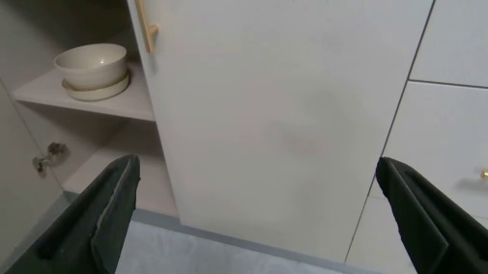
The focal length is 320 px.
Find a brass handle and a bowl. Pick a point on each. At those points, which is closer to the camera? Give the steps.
Brass handle: at (149, 29), depth ~ 46.8 cm
Bowl: at (98, 75), depth ~ 64.1 cm
Depths: 46.8 < 64.1
Answer: brass handle
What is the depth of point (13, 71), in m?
0.73
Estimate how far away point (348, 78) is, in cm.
44.3
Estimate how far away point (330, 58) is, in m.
0.43
